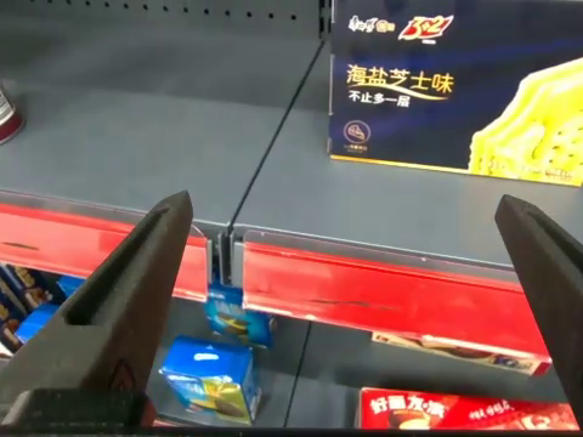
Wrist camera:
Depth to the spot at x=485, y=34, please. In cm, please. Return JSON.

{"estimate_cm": 20.5}

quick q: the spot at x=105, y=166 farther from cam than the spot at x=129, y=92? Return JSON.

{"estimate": false}

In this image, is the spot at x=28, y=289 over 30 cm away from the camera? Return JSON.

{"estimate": true}

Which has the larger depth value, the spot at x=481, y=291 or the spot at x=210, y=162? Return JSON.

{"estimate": "spot at x=210, y=162"}

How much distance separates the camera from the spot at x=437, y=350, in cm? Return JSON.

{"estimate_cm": 59.8}

